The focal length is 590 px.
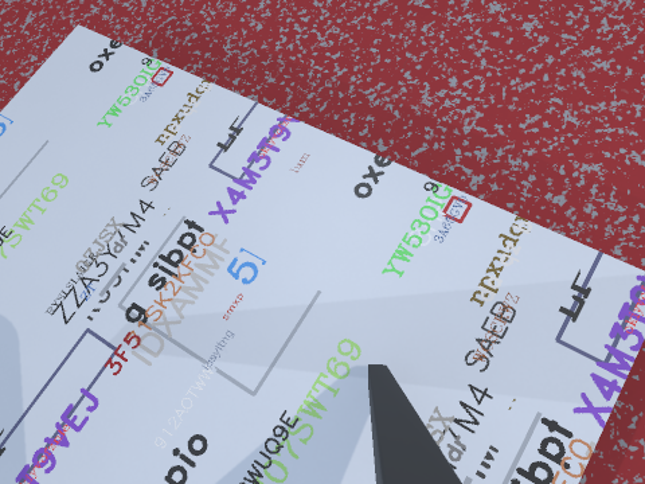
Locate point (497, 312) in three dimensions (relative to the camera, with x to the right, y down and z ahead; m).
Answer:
(0.037, 0.015, 0.122)

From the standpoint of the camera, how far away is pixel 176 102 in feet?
0.54

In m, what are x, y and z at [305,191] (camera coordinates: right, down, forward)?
(-0.004, -0.012, 0.143)

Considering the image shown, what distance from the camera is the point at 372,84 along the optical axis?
0.560ft

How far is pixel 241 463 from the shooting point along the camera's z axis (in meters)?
0.12

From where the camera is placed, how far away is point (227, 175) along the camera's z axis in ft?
0.49

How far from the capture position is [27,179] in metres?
0.16

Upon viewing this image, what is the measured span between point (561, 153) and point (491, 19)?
4.9 cm

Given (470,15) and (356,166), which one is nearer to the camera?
(356,166)

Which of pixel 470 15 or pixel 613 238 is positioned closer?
pixel 613 238

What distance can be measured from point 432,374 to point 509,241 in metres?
0.03

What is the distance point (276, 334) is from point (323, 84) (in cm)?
8.1

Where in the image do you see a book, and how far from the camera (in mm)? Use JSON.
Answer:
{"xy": [239, 299], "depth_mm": 136}

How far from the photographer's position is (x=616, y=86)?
15.4 cm

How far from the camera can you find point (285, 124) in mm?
153

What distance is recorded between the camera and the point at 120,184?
0.512 ft

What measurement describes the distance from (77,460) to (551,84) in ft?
0.49
